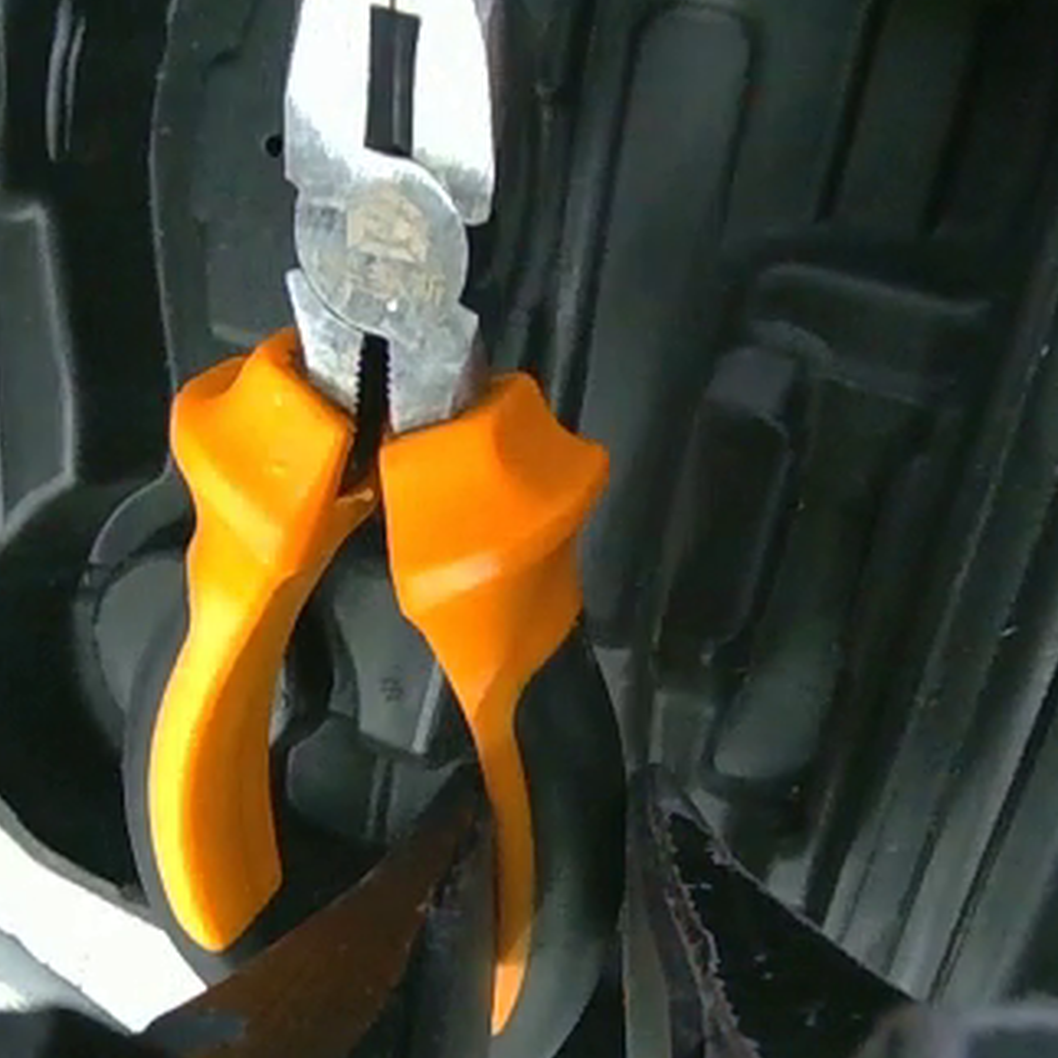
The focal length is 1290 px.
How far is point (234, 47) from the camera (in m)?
0.16
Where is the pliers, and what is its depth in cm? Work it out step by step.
Location: (365, 411)
Edges: (175, 458), (604, 458)
Span in the image = 604 − 175 = 429 px
Real span ≈ 4.1 cm
Depth = focal length × real span / span in the image = 1290 × 4.1 / 429 = 12.3 cm
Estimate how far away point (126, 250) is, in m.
0.17
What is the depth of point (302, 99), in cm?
10.7
